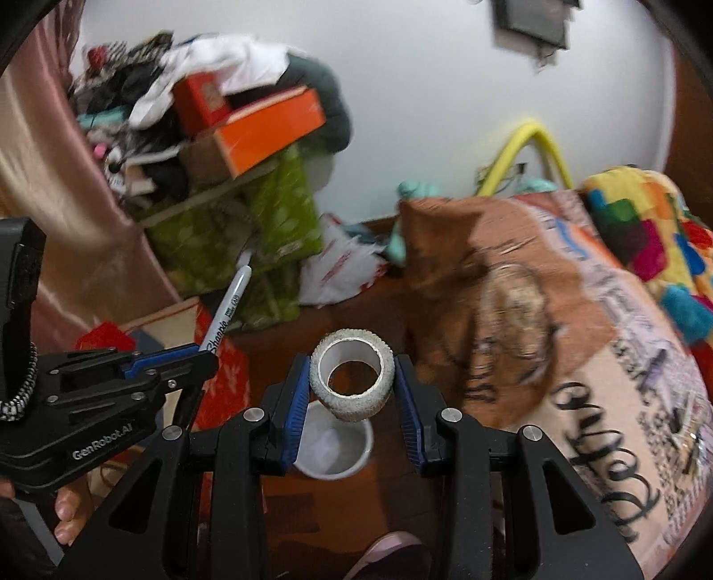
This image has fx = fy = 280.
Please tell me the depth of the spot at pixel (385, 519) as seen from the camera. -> 0.518 meters
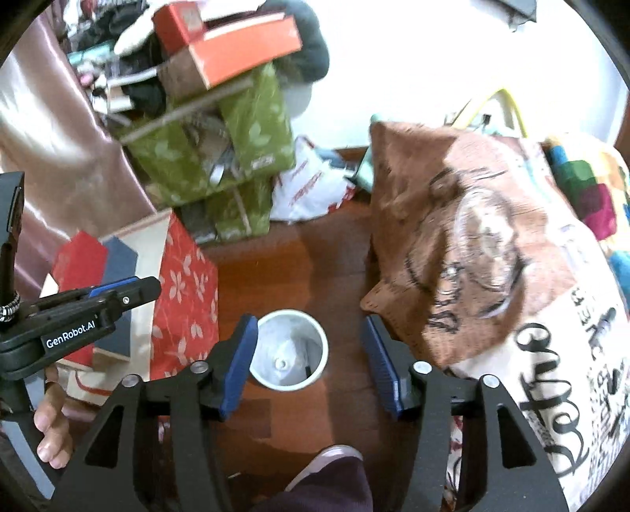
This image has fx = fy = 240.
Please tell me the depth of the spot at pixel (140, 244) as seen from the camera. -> 0.536 meters
